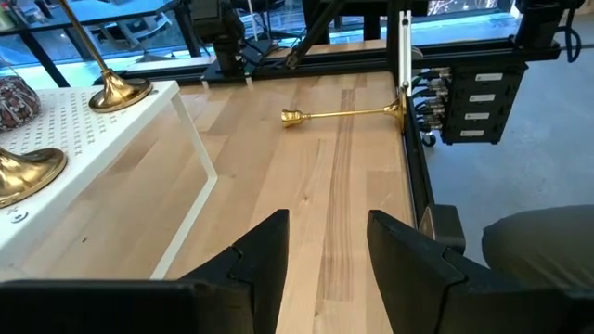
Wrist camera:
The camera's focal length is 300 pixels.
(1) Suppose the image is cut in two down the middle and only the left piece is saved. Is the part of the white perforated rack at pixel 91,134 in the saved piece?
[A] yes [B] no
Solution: A
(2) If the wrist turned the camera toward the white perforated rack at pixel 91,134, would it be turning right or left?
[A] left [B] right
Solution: A
